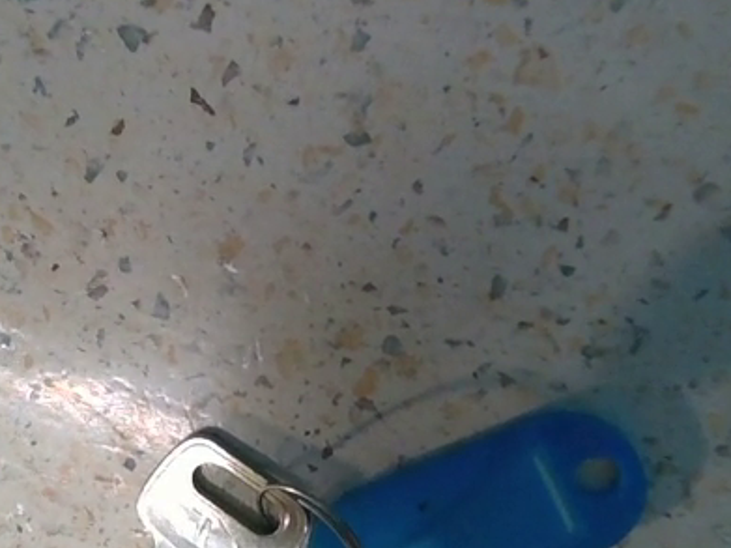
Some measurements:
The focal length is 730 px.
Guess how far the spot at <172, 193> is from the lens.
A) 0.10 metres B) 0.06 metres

A

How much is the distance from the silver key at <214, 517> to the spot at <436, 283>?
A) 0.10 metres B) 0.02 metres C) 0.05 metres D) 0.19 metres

C

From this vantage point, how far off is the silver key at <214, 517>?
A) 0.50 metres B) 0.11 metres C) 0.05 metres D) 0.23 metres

B

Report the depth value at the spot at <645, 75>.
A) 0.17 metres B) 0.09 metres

B

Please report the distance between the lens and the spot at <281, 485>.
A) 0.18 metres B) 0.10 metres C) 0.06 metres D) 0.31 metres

B

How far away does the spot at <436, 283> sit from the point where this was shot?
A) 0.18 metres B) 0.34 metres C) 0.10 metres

C

